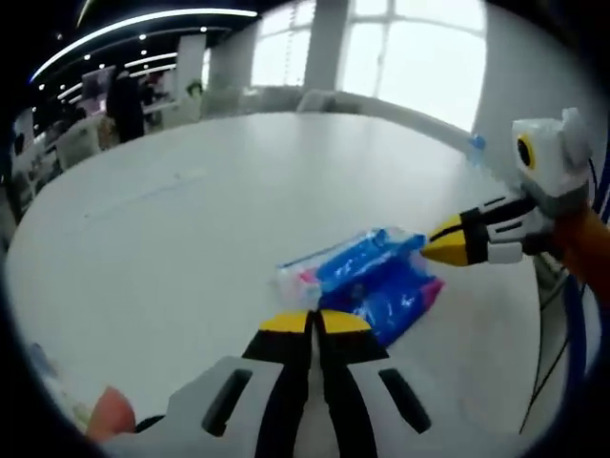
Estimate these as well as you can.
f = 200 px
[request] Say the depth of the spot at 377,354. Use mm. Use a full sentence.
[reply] Looking through the camera, the spot at 377,354 is about 62 millimetres away.
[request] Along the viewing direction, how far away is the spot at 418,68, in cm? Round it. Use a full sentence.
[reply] From where the picture was taken, the spot at 418,68 is about 142 centimetres away.
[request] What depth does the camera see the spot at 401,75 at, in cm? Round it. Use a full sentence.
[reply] The spot at 401,75 appears at a camera distance of 160 centimetres.
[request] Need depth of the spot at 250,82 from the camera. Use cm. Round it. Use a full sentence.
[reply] Looking through the camera, the spot at 250,82 is about 345 centimetres away.
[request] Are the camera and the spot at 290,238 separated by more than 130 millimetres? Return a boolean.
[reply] True
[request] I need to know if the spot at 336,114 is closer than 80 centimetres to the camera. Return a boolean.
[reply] False
